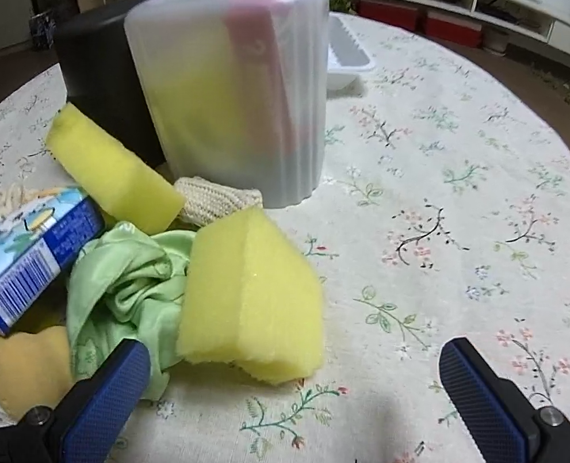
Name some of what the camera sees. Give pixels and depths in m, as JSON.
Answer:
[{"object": "translucent bin", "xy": [235, 83], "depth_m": 0.159}, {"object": "yellow sponge block", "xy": [252, 296], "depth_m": 0.105}, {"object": "green cloth", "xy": [120, 283], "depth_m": 0.113}]

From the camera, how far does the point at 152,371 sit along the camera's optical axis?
114 mm

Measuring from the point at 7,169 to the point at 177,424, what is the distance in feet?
0.93

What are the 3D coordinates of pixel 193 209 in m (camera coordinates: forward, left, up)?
(0.189, 0.050, 0.012)

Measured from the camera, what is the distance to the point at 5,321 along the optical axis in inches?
3.92

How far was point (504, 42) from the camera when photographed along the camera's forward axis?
60.84 inches

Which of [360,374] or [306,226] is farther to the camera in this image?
[306,226]

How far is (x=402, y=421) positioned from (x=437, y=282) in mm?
80

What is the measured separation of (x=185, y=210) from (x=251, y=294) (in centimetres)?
10.1

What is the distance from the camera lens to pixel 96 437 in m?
0.07

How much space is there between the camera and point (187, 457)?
124 millimetres

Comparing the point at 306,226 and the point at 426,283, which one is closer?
the point at 426,283

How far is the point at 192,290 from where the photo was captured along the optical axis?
0.11 meters

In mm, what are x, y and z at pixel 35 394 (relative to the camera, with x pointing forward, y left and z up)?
(98, 95, -61)

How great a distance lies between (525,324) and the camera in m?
0.16

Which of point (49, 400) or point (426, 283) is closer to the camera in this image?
point (49, 400)

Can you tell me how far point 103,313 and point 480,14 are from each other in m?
2.13

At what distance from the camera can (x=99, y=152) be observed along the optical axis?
140 mm
